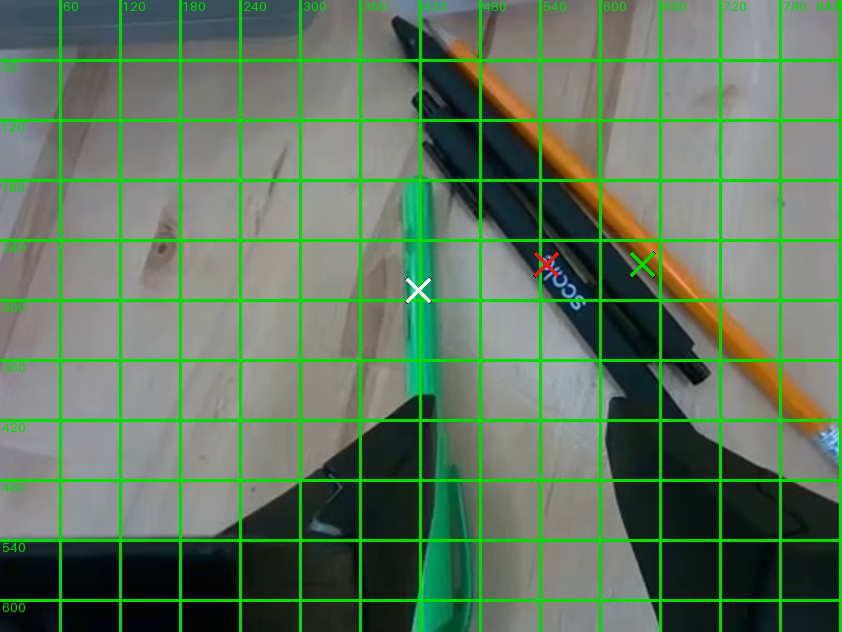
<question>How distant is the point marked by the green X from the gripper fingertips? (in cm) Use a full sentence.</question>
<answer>The straight-line distance between the gripper tips and the point marked by the green X is 8.4 centimeters.</answer>
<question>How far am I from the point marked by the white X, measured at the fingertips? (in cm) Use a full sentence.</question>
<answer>From the end effector fingertips to the point marked by the white X it is 7.0 centimeters.</answer>
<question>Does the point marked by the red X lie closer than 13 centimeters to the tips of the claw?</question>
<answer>Yes</answer>
